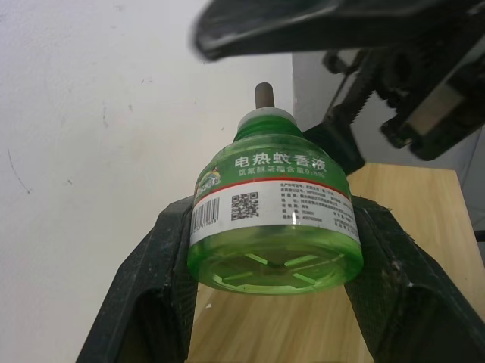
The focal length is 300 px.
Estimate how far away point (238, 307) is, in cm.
26.1
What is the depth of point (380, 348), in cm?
6.5
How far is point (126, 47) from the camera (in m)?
0.25
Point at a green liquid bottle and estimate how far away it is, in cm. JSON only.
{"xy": [273, 205], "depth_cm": 6.1}
